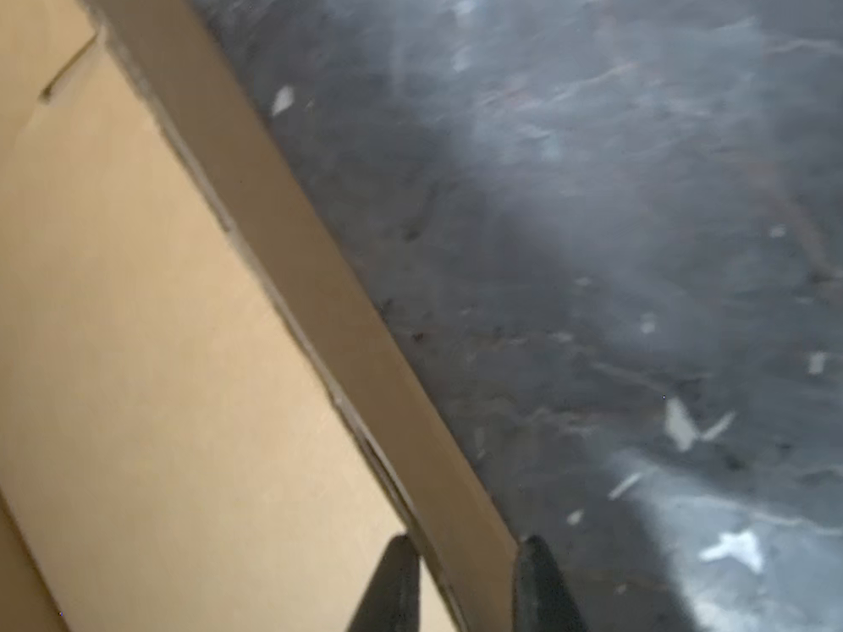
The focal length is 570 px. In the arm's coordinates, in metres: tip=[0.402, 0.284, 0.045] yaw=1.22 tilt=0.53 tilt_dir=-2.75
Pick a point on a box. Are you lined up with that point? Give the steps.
Box: at (73, 442)
Where the gripper would land: (517, 470)
Offset right in the image ≈ -0.133 m
Offset up in the image ≈ -0.011 m, ignoring height (the point only appears above the landing spot because of the viewpoint)
Image right, in the arm's axes = (cos(yaw), sin(yaw)) = (cos(1.22), sin(1.22)) = (0.344, 0.939)
Image up, in the arm's axes = (-sin(yaw), cos(yaw)) = (-0.939, 0.344)
Move = offset right × image right + offset up × image up = -0.133 × (0.344, 0.939) + (-0.011) × (-0.939, 0.344) = (-0.035, -0.129) m
New position = tip + move = (0.402, 0.284) + (-0.035, -0.129) = (0.367, 0.155) m
Length of the move = √((-0.035)² + (-0.129)²) = 0.134 m
Lined up (within 0.02 m)? 0.134 ≥ 0.02, so no
